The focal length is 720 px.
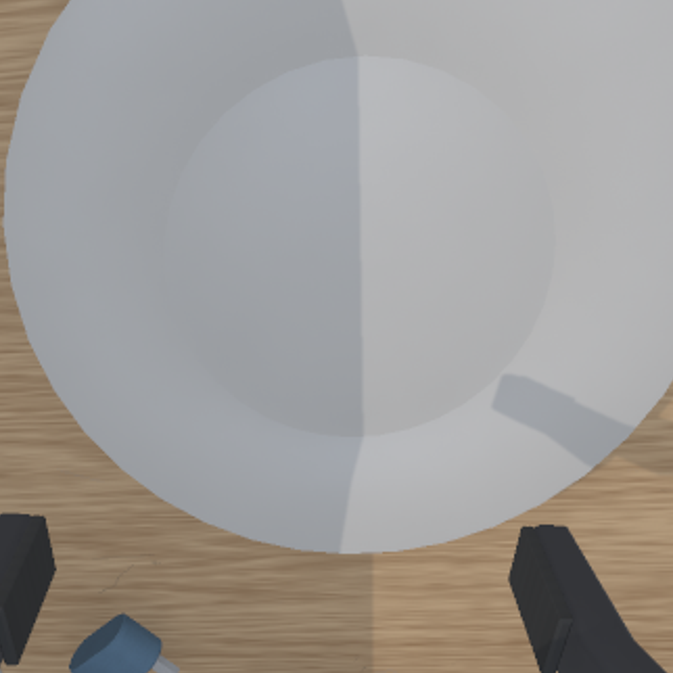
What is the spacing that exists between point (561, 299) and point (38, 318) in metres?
0.17

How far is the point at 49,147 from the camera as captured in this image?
0.22m

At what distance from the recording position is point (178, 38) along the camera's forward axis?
209mm

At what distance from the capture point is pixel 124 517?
0.29m

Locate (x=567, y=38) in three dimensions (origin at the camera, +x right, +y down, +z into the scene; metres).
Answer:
(0.062, -0.080, 0.212)

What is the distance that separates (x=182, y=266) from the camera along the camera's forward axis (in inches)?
9.56

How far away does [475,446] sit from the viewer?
0.879 feet

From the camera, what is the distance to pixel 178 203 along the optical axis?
0.23 meters

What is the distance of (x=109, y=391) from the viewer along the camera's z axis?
25.1 centimetres

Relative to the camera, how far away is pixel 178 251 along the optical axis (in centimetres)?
24.1

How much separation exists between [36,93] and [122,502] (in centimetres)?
15.8

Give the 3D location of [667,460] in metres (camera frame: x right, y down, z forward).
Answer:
(0.128, 0.049, 0.284)
